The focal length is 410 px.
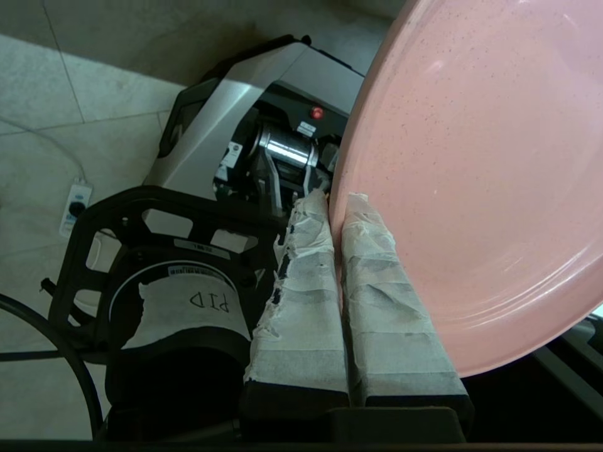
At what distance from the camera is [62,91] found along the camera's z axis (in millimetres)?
1007

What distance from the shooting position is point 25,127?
1025mm

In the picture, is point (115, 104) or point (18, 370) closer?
point (115, 104)

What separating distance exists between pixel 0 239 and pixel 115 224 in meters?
1.16

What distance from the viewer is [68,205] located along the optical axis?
3.699ft

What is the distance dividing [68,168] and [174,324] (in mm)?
1066

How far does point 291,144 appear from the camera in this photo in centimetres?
97.7

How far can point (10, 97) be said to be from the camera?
985 mm

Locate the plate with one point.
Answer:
(524, 176)

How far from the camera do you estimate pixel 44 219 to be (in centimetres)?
115.9

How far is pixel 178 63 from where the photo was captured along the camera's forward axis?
3.424 feet

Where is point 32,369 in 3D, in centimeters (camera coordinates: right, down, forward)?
(-93.4, 50.0, 140.3)

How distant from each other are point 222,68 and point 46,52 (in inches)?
17.14

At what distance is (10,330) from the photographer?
1.30 m

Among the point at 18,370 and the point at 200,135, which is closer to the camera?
the point at 200,135

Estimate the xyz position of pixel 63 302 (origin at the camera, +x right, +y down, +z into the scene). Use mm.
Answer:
(-172, 55, 294)

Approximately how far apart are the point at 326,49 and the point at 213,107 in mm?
414

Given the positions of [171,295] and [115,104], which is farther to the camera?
[115,104]
